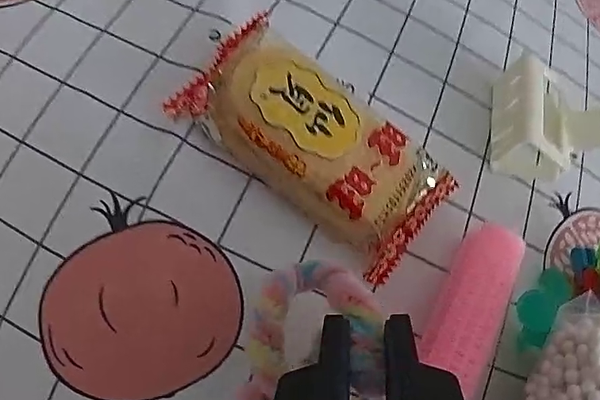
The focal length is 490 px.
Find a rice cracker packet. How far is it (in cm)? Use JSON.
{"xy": [298, 130], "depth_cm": 16.1}
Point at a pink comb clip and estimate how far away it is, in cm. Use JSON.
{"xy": [461, 338], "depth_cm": 15.8}
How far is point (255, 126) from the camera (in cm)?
15.9
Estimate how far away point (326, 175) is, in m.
0.16
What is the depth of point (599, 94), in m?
0.27
